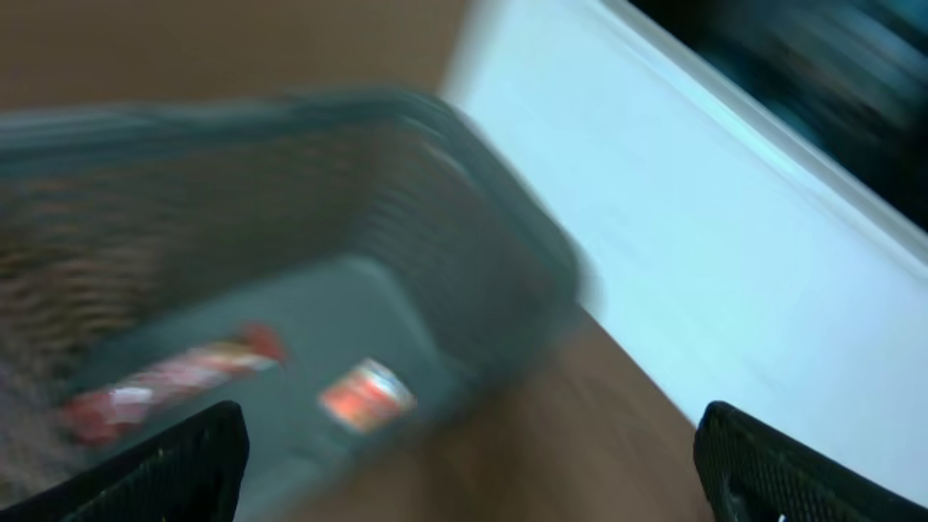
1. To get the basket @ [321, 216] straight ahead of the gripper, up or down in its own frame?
down
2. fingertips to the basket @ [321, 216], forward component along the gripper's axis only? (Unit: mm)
~402 mm
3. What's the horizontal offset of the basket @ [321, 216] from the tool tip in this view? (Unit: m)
0.156 m to the left
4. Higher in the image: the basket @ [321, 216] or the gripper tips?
the basket @ [321, 216]
